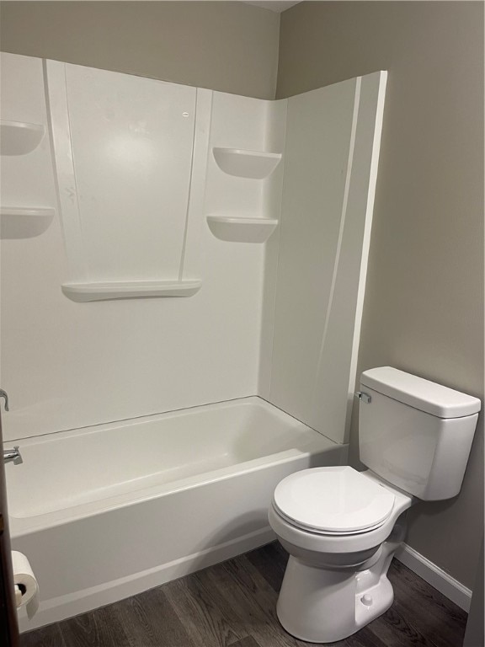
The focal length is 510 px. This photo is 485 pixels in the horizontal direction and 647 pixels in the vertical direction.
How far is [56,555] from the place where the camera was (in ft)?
5.87

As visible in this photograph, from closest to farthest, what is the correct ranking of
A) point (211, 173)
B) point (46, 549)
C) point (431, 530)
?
1. point (46, 549)
2. point (431, 530)
3. point (211, 173)

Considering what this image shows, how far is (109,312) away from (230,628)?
4.70 ft

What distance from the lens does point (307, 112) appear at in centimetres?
246

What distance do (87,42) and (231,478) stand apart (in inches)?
77.3

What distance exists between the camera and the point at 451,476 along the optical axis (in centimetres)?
188

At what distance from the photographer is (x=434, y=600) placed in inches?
79.2

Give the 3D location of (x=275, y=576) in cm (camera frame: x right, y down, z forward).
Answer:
(14, 106, 212)

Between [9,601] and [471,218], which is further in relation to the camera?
[471,218]

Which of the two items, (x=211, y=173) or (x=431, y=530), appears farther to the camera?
(x=211, y=173)

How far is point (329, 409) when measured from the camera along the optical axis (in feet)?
8.14

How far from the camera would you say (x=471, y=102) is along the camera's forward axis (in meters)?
1.77

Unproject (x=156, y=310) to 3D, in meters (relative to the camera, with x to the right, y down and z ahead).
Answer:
(-0.44, -0.07, 2.56)

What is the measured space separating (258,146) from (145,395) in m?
1.45

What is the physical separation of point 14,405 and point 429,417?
1759mm

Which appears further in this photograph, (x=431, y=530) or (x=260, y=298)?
(x=260, y=298)

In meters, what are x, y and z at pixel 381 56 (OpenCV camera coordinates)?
(0.58, -1.11, 2.10)

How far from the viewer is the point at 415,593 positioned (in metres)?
2.05

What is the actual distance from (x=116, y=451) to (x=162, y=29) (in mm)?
2012

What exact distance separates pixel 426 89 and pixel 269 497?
1.80 meters

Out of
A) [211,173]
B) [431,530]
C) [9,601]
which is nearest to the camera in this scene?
[9,601]

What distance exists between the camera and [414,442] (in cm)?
190

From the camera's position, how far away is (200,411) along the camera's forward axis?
2.76m
